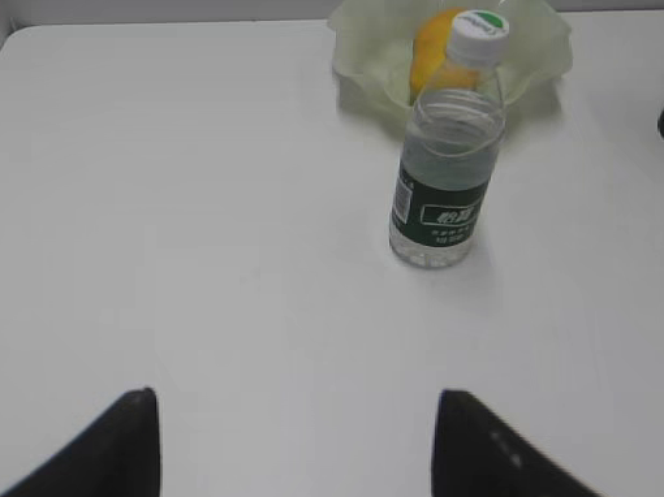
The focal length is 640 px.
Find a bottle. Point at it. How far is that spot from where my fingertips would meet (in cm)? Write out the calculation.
Where the fingertips would meet: at (294, 452), depth ≈ 12.0 cm
Bottle: at (457, 119), depth ≈ 36.4 cm
Forward = object depth − fingertip depth = 36.4 − 12.0 = 24.4 cm
Right of the fingertips ≈ 9.8 cm
Down from the fingertips ≈ -11.7 cm
Total distance = √(forward² + right² + down²) = √(24.4² + 9.8² + (-11.7)²) = 28.8 cm
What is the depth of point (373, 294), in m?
0.435
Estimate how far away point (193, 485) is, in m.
0.349
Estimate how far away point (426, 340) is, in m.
0.409
